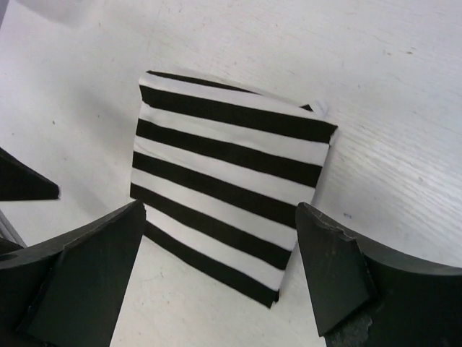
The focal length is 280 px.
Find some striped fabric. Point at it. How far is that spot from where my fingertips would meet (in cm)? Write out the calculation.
Where the fingertips would meet: at (219, 209), depth ≈ 14.9 cm
Striped fabric: at (228, 157), depth ≈ 30.7 cm
Forward = object depth − fingertip depth = 30.7 − 14.9 = 15.8 cm
Right of the fingertips ≈ 0.3 cm
Down from the fingertips ≈ -3.9 cm
Distance = √(forward² + right² + down²) = √(15.8² + 0.3² + (-3.9)²) = 16.3 cm
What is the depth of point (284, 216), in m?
0.278
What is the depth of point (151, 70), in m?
0.359
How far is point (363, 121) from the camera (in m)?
0.249
